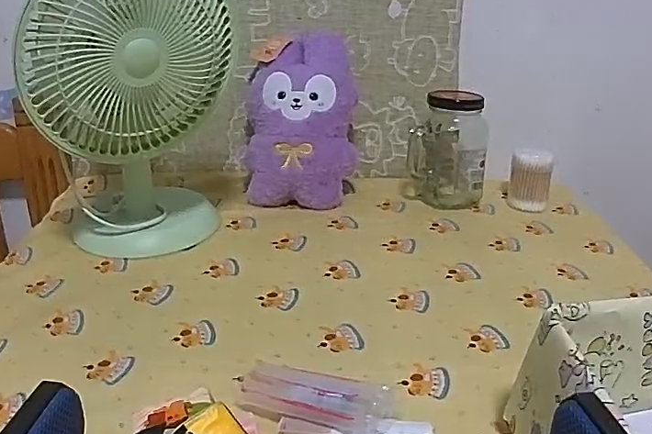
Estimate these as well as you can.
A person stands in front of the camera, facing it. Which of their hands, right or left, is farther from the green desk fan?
left
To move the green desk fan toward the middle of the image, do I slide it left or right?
right
